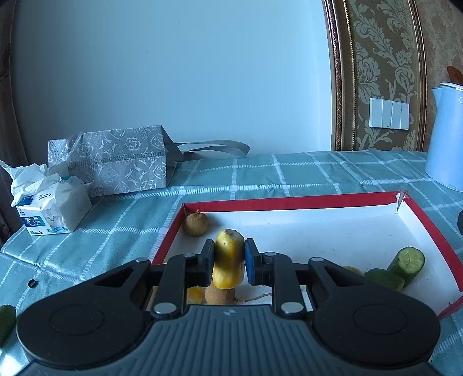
Relative to the camera, the tissue pack sits at a depth of 259 millimetres.
Of the brown longan and the kiwi, the one farther from the camera is the brown longan.
The estimated width of the brown longan is 29 millimetres.
In camera coordinates, the red-rimmed white tray has a depth of 268 millimetres.
